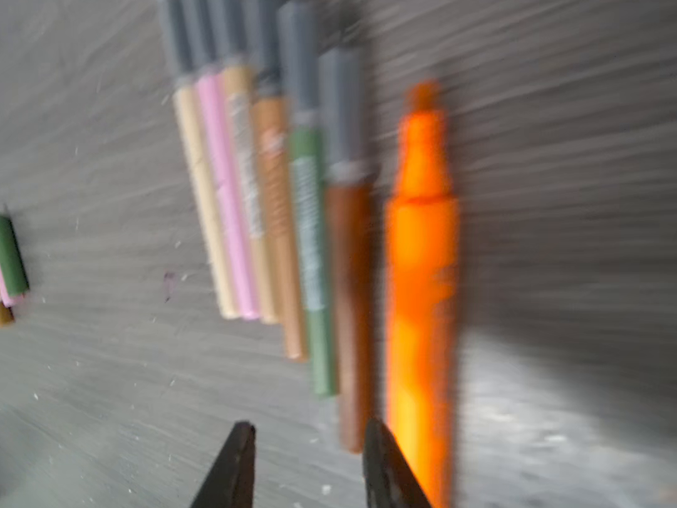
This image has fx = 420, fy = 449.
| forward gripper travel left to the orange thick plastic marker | 0.8 inches |
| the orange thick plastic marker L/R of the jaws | Right |
